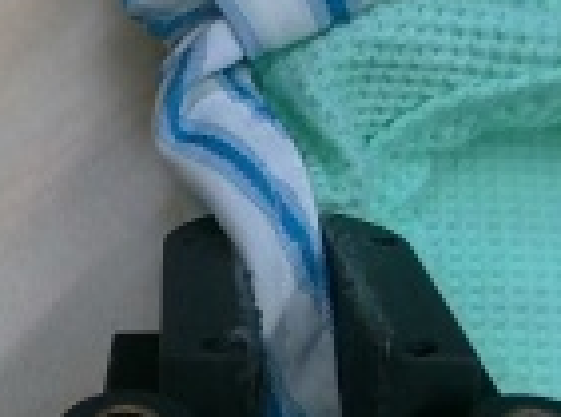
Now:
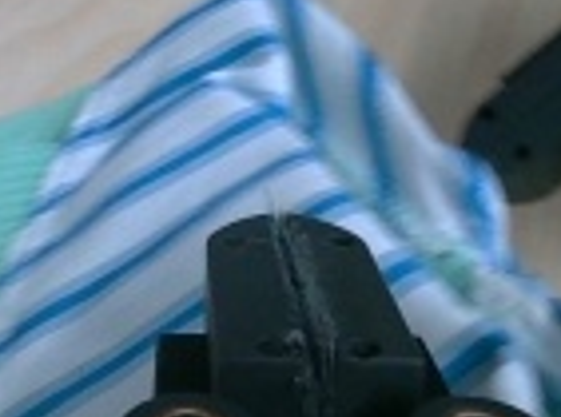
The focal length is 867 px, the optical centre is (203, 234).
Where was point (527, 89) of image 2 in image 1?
moved
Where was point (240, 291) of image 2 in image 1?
on the gripper
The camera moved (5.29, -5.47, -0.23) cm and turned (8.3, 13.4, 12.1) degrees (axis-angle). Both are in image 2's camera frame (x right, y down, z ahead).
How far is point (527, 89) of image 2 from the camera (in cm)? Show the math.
Match in image 1: it moved, so can't triangulate
Estimated depth ≈ 17.3 cm
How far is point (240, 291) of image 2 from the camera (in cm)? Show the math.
Match in image 1: it moves with the camera, so can't triangulate
Estimated depth ≈ 8.9 cm
